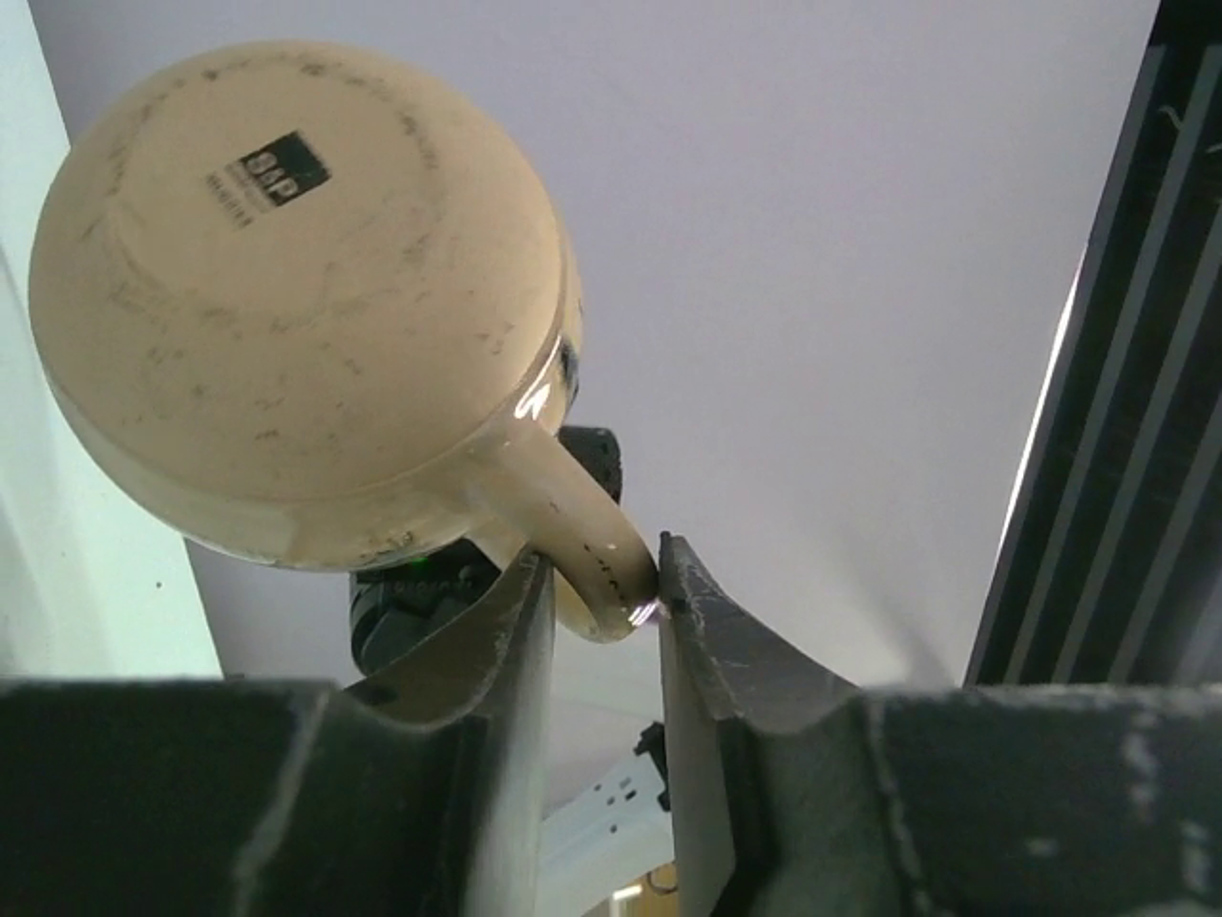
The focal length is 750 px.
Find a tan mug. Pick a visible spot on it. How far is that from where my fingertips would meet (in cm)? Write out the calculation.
Where the fingertips would meet: pixel (608, 553), depth ≈ 14.9 cm
Tan mug: pixel (308, 287), depth ≈ 11.3 cm
Ahead = object depth - fingertip depth = 11.3 - 14.9 = -3.6 cm
Right of the fingertips ≈ -4.5 cm
Down from the fingertips ≈ -4.5 cm
Total distance = √(ahead² + right² + down²) = √((-3.6)² + (-4.5)² + (-4.5)²) = 7.3 cm
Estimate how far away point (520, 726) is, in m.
0.093
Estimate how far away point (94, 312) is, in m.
0.106
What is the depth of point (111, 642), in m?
0.406
